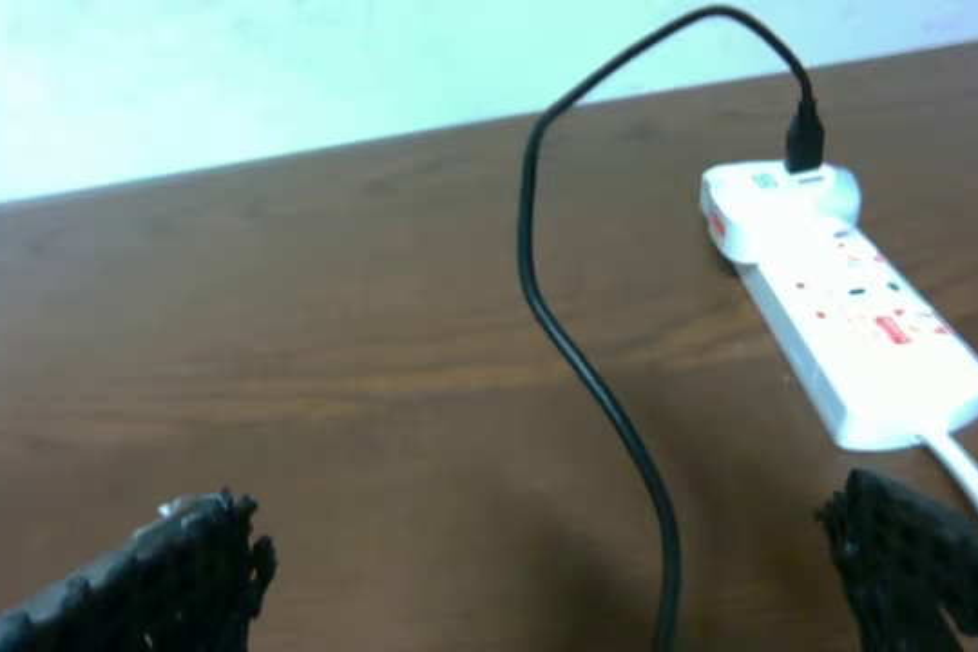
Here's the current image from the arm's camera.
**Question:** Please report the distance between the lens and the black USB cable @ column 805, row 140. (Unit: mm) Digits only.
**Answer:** 286

